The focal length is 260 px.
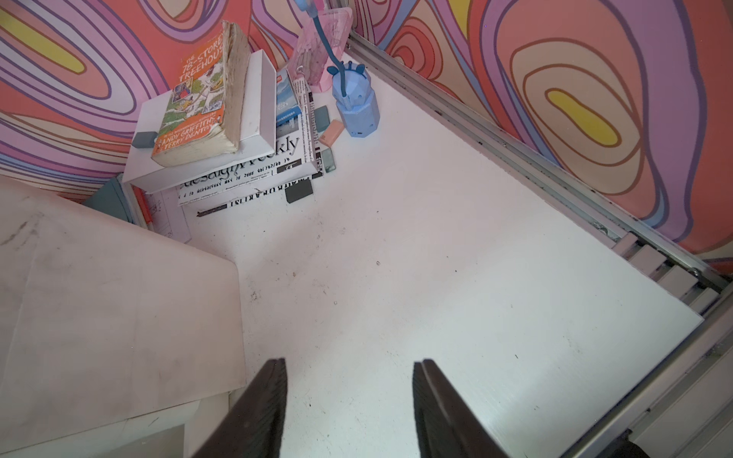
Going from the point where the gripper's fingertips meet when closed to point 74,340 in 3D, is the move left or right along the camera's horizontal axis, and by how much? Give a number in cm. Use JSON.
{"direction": "left", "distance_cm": 21.2}

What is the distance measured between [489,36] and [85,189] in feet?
2.51

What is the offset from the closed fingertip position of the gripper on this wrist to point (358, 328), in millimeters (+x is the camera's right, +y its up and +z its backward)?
(5, -70, -239)

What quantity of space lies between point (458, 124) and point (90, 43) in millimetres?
598

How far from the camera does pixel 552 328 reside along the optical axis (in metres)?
0.28

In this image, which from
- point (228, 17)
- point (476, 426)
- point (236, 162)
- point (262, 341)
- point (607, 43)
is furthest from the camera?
point (228, 17)

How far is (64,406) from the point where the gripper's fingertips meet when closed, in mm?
226

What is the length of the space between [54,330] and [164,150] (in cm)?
24.9

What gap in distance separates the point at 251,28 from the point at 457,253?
557mm

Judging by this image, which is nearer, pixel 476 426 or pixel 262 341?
pixel 476 426

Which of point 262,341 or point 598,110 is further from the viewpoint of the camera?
point 262,341

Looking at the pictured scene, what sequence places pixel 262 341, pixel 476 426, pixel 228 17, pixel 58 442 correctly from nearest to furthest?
pixel 476 426
pixel 58 442
pixel 262 341
pixel 228 17

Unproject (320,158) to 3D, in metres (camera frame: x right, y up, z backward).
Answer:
(-0.058, 0.112, -0.438)

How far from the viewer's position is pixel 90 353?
0.20 metres

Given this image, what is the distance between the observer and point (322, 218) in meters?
0.40

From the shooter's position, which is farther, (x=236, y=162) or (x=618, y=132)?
(x=236, y=162)

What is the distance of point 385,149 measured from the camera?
414 millimetres

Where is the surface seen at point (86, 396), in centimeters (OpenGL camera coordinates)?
(-19.8, -11.6, -18.9)

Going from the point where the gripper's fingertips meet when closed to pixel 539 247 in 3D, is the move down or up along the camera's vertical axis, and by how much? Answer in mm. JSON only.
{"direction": "up", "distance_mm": 30}

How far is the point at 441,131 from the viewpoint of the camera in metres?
0.40

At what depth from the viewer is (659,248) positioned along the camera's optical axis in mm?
295

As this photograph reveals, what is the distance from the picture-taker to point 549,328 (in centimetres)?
28.0

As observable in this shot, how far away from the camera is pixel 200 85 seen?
1.272 feet

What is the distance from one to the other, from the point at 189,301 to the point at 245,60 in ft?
1.13

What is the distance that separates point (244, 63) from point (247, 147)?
0.440 ft

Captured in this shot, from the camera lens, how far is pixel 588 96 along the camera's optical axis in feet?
0.91

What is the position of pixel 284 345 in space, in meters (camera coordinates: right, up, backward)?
(-0.096, -0.150, -0.353)
